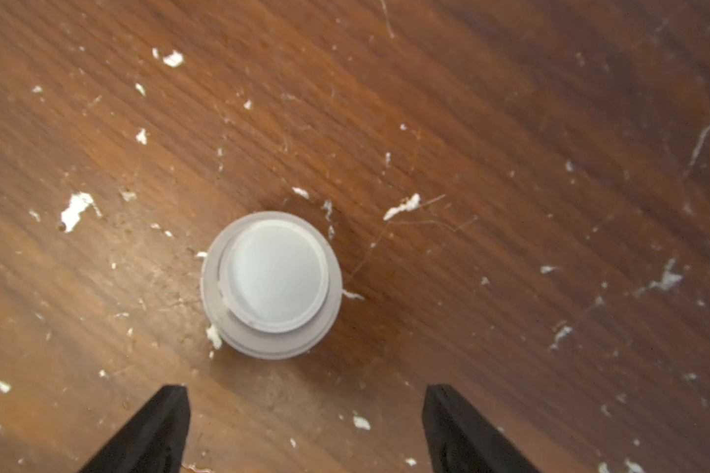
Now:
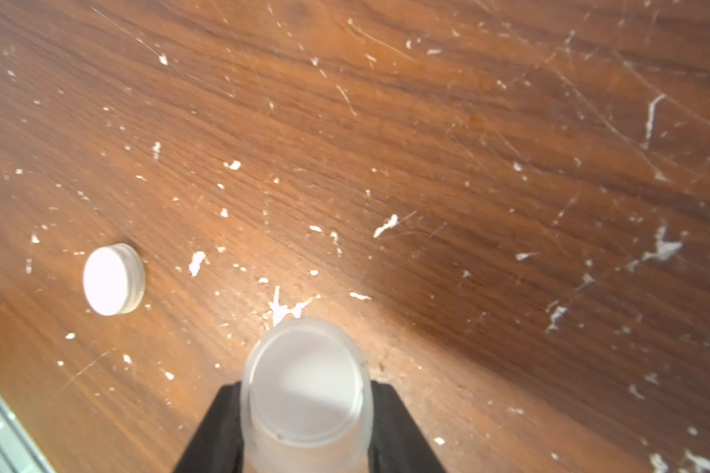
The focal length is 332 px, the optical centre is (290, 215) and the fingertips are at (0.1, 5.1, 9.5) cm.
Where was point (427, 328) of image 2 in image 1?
[424, 340]
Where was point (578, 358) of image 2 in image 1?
[568, 378]
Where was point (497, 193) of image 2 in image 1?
[541, 193]
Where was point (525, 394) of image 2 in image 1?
[510, 412]
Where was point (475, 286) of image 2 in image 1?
[490, 295]
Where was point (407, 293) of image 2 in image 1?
[411, 296]
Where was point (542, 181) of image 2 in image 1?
[588, 189]
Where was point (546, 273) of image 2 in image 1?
[564, 291]
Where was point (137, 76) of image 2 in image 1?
out of view
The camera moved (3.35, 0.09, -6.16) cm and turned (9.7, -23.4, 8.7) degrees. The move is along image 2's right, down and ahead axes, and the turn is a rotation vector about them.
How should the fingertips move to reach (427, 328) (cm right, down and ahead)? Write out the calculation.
Same point in image 1: (424, 340)
Lens distortion: small
Without the rotation = (424, 340) rotated by (-9.7, 23.4, -8.7) degrees = (689, 424)
Parallax in x = 689 − 427 = 262 px
Pixels from centre = 689 − 290 = 399 px
Depth = (focal length × move right − pixels from centre × move ahead) / parallax = (332 × 3.35 − 399 × (-6.16)) / 262 = (1112.2 − (-2457.84)) / 262 = 3570.04 / 262 = 13.6 cm
Right of the camera ≈ 5.6 cm
Down from the camera ≈ 4.3 cm
From the fingertips = (right, down, depth) − fingertips = (5.6, 4.3, 13.6) − (0.1, 5.1, 9.5) = (5.5, -0.8, 4.1) cm
If I closed now, would that point be between the fingertips? no
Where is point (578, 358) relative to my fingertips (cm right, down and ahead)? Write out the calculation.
Same point in image 1: (568, 378)
Lens distortion: small
Without the rotation = (568, 378) rotated by (-9.7, 23.4, -8.7) degrees = (1117, 527)
Parallax in x = 1117 − 578 = 539 px
Pixels from centre = 1117 − 290 = 827 px
Depth = (focal length × move right − pixels from centre × move ahead) / parallax = (332 × 3.35 − 827 × (-6.16)) / 539 = (1112.2 − (-5094.32)) / 539 = 6206.52 / 539 = 11.5 cm
Right of the camera ≈ 10.0 cm
Down from the camera ≈ 4.7 cm
From the fingertips = (right, down, depth) − fingertips = (10.0, 4.7, 11.5) − (0.1, 5.1, 9.5) = (9.9, -0.4, 2.0) cm
If I closed now, would that point be between the fingertips? no
